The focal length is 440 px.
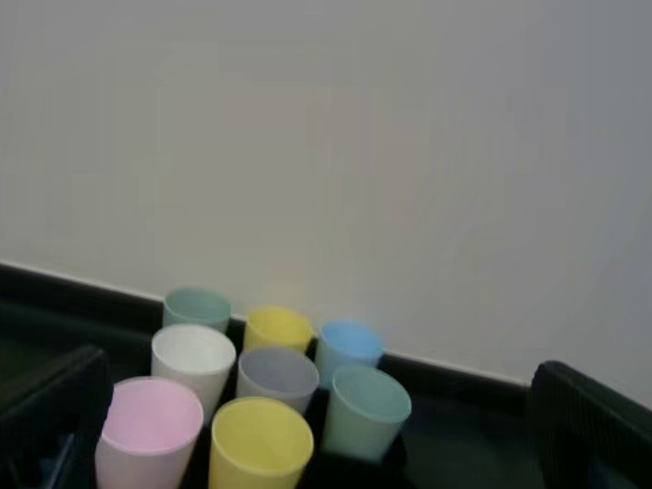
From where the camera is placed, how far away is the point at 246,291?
1.691 ft

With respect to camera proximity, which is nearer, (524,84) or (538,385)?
(538,385)

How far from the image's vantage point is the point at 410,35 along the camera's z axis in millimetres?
454

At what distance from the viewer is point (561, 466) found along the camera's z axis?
0.290 feet

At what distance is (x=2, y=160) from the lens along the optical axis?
0.47 m

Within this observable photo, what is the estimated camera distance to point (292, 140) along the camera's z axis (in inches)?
18.60

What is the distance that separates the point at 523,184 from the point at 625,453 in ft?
1.56

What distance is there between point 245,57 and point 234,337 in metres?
0.31

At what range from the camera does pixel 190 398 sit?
0.32 metres

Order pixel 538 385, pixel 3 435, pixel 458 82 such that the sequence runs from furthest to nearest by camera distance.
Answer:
pixel 458 82 > pixel 538 385 > pixel 3 435

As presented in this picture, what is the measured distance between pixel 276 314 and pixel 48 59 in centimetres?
36.8

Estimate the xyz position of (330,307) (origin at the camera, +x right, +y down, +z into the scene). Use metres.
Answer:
(0.005, 0.075, 0.527)

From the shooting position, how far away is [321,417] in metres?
0.44

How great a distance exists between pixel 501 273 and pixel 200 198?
1.185 ft

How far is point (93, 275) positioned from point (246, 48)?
0.32m

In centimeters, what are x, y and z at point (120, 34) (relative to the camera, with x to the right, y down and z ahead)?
(-21.4, -21.8, 44.1)

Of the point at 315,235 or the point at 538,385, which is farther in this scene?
the point at 315,235

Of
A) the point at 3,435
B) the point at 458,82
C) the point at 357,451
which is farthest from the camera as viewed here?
the point at 458,82

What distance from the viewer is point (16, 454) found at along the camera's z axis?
0.214 feet

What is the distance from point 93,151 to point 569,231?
0.55 m

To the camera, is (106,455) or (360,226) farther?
(360,226)

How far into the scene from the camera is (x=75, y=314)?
51.5cm

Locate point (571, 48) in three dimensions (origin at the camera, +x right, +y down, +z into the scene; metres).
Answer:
(0.251, -0.202, 0.468)
